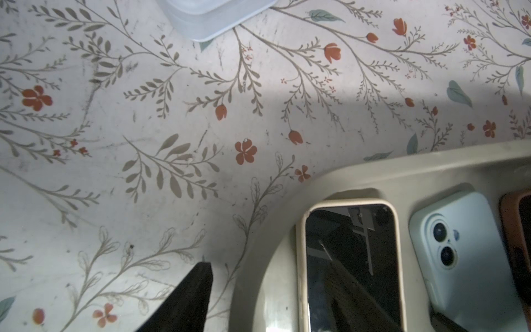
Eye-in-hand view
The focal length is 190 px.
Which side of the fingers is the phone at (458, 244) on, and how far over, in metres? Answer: Right: 0.150 metres
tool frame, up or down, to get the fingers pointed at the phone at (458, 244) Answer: Down
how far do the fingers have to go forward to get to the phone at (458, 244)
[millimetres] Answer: 40 millimetres
